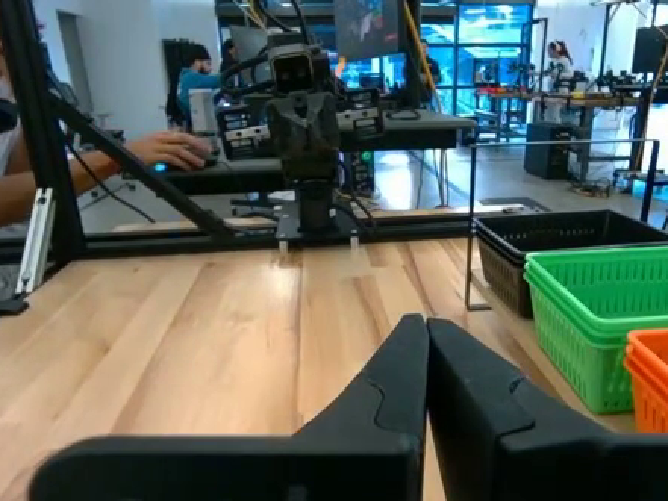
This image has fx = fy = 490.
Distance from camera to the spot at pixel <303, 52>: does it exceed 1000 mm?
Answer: no
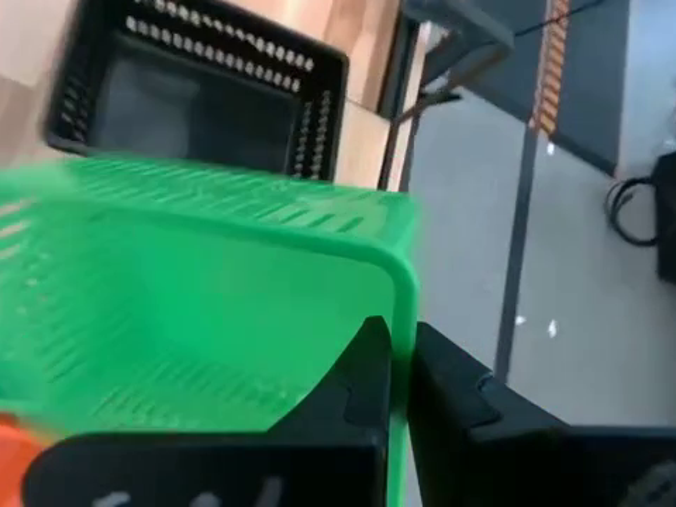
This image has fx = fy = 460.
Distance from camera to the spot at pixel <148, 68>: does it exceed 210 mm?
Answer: yes
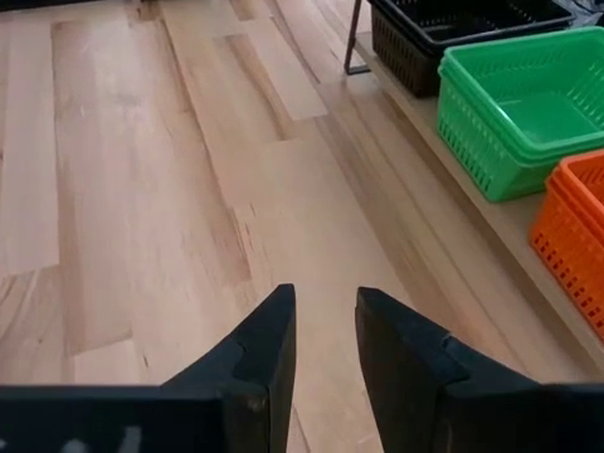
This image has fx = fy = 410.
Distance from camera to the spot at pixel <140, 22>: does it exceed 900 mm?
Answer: no
